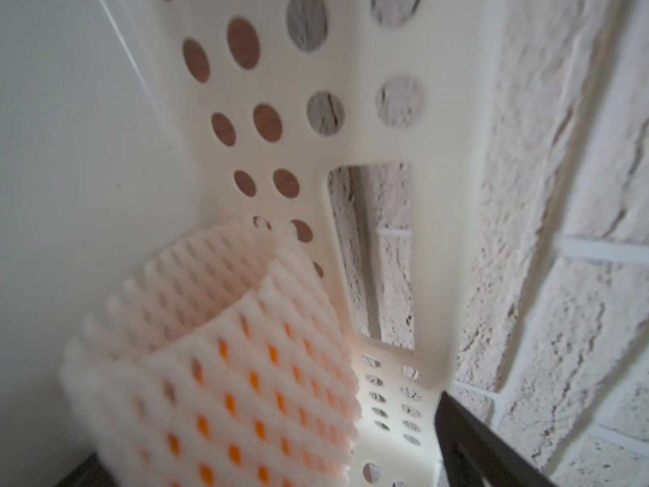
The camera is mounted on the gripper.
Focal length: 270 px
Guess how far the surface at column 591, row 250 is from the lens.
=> 12.6 centimetres.
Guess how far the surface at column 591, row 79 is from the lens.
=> 10.1 centimetres.
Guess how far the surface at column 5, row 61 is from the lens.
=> 5.2 centimetres.
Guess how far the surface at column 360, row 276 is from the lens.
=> 17.9 centimetres.
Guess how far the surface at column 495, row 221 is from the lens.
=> 13.8 centimetres.
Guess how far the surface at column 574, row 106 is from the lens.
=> 10.6 centimetres.
